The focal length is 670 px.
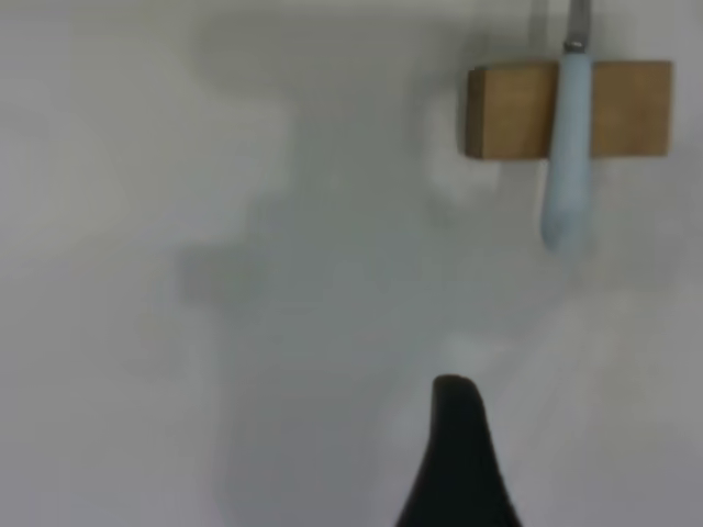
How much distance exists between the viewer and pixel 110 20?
9.43 inches

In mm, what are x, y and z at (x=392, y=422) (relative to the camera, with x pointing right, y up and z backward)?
(14, -61, -274)

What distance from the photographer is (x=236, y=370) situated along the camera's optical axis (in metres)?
0.27

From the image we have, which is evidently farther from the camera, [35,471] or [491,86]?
[35,471]

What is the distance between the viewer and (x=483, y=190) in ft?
0.83

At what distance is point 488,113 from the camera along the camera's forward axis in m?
0.22

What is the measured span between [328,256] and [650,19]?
0.471ft

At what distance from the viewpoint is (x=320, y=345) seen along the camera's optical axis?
0.27 meters

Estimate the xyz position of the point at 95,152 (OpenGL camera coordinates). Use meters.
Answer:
(-0.097, 0.044, -0.249)

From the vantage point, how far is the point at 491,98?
0.711ft

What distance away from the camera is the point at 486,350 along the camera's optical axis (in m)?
0.27

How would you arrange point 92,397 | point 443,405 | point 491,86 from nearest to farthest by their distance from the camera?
point 443,405 → point 491,86 → point 92,397

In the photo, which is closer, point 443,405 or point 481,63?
point 443,405

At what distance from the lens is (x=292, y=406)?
27.2cm

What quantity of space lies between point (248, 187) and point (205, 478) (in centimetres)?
12.2

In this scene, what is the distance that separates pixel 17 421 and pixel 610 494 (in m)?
0.24

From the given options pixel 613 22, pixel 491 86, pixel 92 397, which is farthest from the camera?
pixel 92 397

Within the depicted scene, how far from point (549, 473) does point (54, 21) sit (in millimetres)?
257

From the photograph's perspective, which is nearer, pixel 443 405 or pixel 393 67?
pixel 443 405

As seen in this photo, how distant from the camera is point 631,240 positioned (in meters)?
0.26

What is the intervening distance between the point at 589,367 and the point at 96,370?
195mm

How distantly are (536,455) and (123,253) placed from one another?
7.21 inches

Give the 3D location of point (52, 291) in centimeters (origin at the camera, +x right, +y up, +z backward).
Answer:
(-11.7, -0.8, -26.0)
